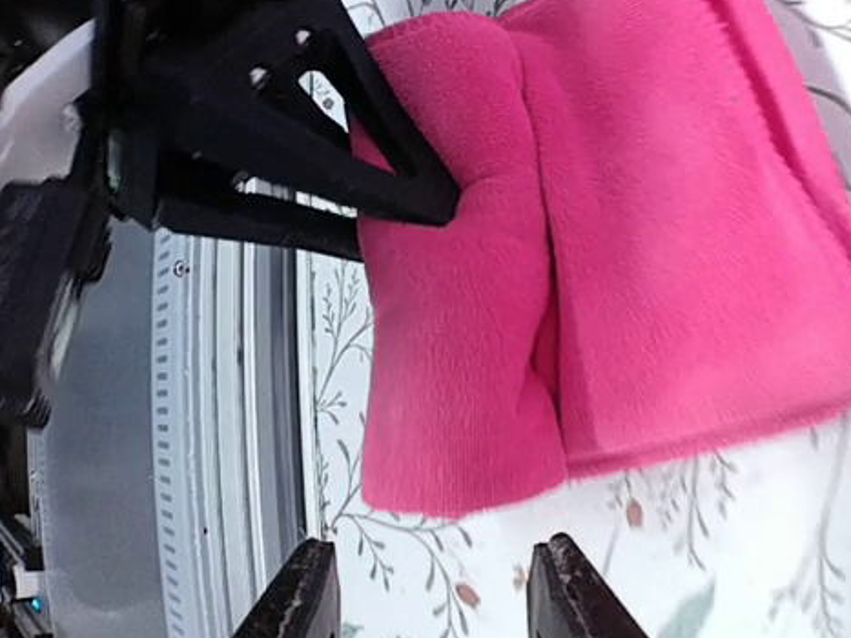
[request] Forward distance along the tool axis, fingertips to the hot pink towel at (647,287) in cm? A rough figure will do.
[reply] 7
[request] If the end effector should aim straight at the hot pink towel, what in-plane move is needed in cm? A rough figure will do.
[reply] right: 6, then up: 1
